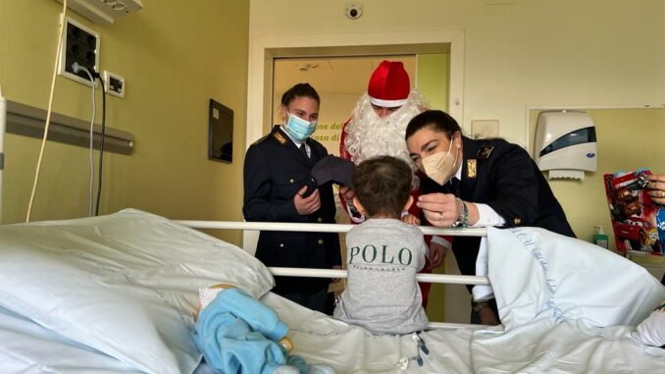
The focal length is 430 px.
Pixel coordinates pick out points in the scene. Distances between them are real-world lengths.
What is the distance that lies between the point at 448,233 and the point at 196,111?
1.57 meters

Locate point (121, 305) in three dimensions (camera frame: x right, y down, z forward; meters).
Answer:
(-0.37, 0.21, 0.75)

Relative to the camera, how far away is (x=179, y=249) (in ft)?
3.85

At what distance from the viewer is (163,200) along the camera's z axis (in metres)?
1.99

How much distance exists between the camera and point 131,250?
3.45 ft

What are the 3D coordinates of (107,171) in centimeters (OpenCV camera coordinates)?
(-84, -6, 161)

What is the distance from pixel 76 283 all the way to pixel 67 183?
2.65 feet

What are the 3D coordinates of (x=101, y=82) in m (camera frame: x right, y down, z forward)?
(-0.83, -0.37, 1.55)

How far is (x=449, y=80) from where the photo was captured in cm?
283

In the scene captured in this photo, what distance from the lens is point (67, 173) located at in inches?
55.8

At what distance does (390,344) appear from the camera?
3.62 feet

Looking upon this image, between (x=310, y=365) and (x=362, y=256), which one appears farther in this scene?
(x=362, y=256)

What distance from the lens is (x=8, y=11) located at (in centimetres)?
121

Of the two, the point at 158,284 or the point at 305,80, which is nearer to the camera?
the point at 158,284

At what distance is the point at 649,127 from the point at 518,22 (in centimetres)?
101

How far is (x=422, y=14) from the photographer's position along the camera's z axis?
111 inches

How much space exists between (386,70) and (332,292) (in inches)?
44.9

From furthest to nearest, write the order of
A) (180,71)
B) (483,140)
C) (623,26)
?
1. (623,26)
2. (180,71)
3. (483,140)

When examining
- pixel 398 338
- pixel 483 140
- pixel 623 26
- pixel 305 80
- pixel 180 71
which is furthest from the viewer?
pixel 305 80

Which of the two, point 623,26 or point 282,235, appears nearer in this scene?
point 282,235

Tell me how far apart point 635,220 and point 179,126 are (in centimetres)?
192

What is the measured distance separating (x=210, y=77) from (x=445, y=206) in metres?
1.75

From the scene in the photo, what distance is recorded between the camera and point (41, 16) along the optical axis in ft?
4.32
